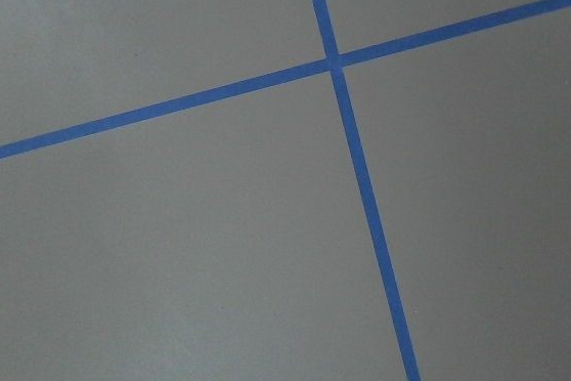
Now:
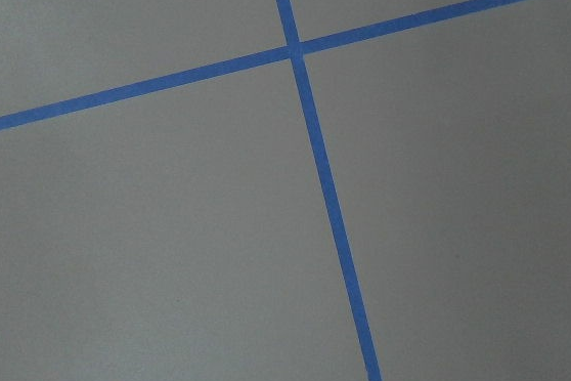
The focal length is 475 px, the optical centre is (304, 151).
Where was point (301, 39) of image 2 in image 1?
[340, 52]
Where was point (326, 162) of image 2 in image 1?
[366, 173]
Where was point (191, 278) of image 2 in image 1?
[235, 285]
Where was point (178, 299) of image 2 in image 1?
[223, 306]
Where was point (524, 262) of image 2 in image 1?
[568, 274]
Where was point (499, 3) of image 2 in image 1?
[543, 10]
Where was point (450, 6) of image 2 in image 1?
[492, 15]
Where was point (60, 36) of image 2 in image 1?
[108, 53]
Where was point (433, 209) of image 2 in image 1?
[474, 220]
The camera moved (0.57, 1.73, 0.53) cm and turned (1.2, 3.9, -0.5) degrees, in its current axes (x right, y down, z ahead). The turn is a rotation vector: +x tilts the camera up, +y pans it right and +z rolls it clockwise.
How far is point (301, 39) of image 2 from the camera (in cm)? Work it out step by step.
Match in image 1: (340, 52)
Lens distortion: small
Corrected for the turn = (340, 52) rotated by (-1.2, -3.9, 0.5) degrees = (308, 63)
Disparity in y = 63 - 39 = 24 px
Pixels from centre = 63 - 151 = -88 px
Depth = (focal length * move down - pixels from centre * move ahead) / disparity = (475 * 1.73 - (-88) * 0.53) / 24 = (821.75 - (-46.64)) / 24 = 868.39 / 24 = 36.2 cm
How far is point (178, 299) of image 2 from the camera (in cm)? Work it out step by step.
Match in image 1: (223, 306)
Lens distortion: small
Corrected for the turn = (223, 306) rotated by (-1.2, -3.9, 0.5) degrees = (187, 319)
Disparity in y = 319 - 299 = 20 px
Pixels from centre = 319 - 151 = 168 px
Depth = (focal length * move down - pixels from centre * move ahead) / disparity = (475 * 1.73 - 168 * 0.53) / 20 = (821.75 - 89.04) / 20 = 732.71 / 20 = 36.6 cm
